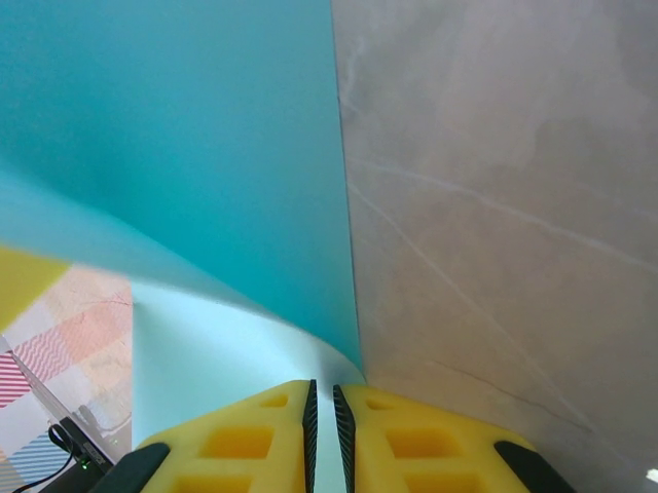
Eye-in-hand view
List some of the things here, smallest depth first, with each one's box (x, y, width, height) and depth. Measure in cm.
- blue paper sheet: [0, 0, 360, 365], 7.5 cm
- blue paper sheet: [133, 282, 231, 211], 13.3 cm
- checkered cloth: [0, 267, 132, 226], 25.4 cm

